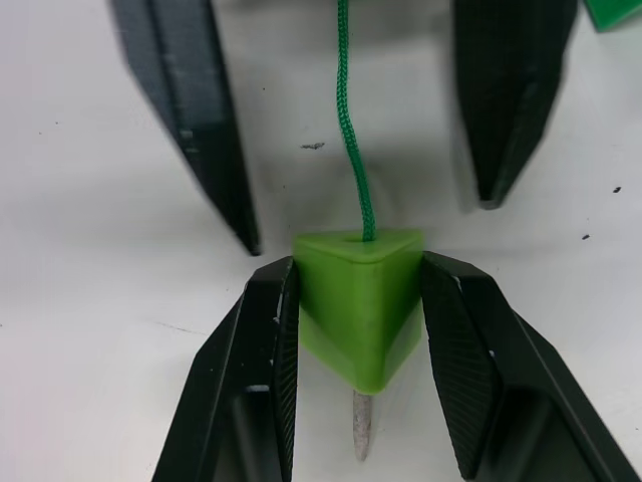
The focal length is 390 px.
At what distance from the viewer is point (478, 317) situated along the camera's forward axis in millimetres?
67

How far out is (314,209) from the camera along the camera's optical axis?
103mm

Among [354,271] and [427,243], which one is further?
[427,243]

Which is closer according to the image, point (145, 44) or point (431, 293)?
point (145, 44)

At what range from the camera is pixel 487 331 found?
0.211 ft

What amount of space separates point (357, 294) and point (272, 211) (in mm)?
37

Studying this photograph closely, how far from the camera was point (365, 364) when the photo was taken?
79 millimetres

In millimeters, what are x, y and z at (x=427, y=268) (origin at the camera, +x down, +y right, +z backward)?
(7, 24, -89)

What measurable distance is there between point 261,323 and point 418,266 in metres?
0.043

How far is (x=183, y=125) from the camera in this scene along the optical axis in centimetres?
6.4

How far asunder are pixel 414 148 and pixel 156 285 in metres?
0.077

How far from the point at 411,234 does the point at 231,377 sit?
0.187ft

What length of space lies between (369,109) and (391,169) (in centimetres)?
1.6

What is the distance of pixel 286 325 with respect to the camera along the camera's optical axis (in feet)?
0.234

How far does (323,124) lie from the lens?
0.336 feet

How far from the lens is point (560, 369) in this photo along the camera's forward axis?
61mm

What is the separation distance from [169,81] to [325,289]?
5.0cm

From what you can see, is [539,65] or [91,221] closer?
[539,65]

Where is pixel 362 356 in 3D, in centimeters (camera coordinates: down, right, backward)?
(2.4, 0.8, -7.9)

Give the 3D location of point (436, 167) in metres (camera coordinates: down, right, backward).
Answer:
(-0.018, 0.030, -0.104)

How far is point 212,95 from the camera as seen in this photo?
64mm
